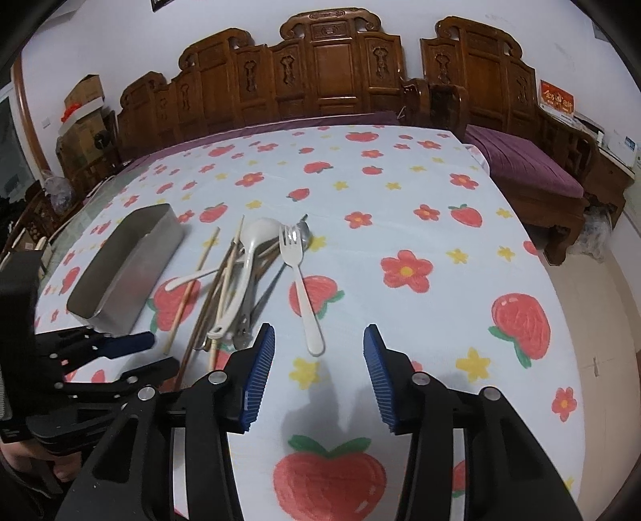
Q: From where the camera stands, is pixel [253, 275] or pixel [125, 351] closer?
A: Looks like pixel [125, 351].
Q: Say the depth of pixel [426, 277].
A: Close to 23.5 centimetres.
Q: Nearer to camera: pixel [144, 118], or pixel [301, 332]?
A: Pixel [301, 332] is closer.
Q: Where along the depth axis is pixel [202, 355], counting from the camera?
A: 20.6 centimetres from the camera.
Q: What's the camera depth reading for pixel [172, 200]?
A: Roughly 43.6 centimetres.
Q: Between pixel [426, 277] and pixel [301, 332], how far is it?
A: Estimated: 13.6 centimetres.
